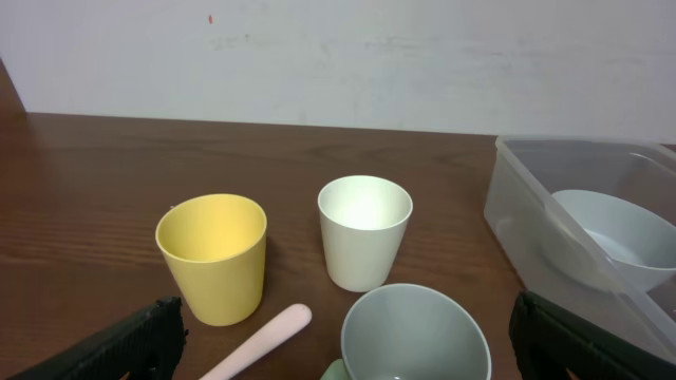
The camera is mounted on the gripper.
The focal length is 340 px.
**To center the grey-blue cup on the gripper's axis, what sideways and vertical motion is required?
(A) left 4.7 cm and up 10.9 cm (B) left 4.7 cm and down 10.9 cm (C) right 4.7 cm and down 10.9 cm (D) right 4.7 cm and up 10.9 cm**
(C)

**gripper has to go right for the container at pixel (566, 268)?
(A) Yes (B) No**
(A)

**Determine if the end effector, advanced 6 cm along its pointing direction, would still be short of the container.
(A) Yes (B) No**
(A)

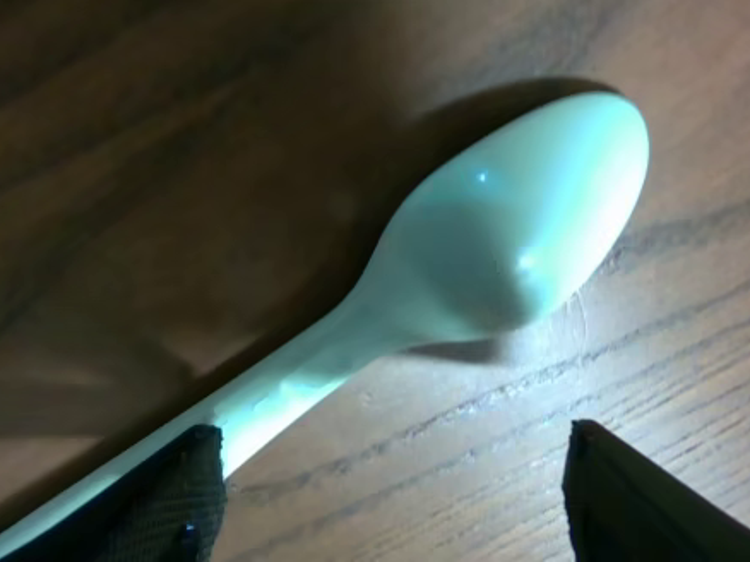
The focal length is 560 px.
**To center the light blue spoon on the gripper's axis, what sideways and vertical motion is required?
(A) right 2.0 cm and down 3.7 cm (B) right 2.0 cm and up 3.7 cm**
(B)

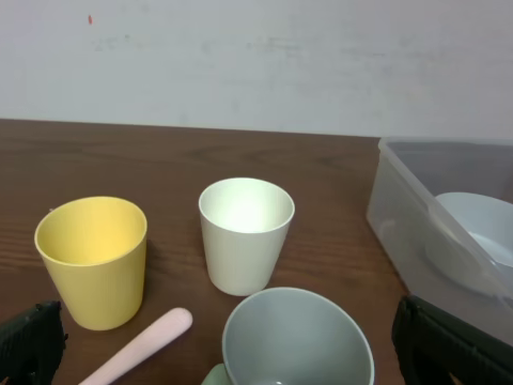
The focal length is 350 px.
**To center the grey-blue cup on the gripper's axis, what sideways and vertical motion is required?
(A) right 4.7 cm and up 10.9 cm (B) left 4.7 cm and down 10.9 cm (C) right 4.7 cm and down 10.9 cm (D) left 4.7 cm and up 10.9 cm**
(C)

